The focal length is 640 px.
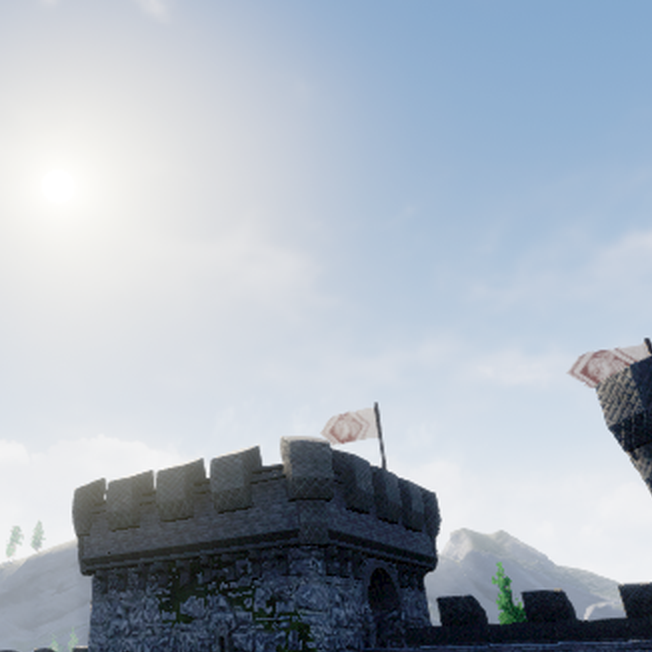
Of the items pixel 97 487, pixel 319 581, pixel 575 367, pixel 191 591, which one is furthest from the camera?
pixel 575 367

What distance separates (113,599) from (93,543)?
7.29ft

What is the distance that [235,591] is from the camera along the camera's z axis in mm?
21166

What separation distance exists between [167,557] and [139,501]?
96.9 inches

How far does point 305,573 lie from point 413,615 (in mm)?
7779

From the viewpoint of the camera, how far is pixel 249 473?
2179 cm

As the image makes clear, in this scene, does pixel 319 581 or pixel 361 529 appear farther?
pixel 361 529

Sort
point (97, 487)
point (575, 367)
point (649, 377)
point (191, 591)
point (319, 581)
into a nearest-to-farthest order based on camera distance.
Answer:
point (649, 377) → point (319, 581) → point (191, 591) → point (97, 487) → point (575, 367)

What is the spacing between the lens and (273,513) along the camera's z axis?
2102 centimetres

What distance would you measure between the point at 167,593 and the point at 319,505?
6783 millimetres

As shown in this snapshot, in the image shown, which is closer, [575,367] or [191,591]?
[191,591]

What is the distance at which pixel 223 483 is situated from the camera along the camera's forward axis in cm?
2168

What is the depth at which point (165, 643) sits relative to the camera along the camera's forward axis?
70.9ft

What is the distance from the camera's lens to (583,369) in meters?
27.5

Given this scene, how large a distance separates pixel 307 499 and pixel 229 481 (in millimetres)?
2832

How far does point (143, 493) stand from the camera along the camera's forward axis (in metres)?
23.8

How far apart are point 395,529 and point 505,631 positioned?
481cm

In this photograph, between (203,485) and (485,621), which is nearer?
(203,485)

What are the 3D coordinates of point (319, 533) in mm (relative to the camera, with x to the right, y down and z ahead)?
(-455, 6556, 20404)

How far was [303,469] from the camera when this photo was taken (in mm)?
20741

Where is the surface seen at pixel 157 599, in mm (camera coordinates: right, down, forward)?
(-6226, 9888, 22378)

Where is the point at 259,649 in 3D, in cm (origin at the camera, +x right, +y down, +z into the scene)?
(-230, 1016, 2010)

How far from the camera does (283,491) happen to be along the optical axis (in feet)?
69.4
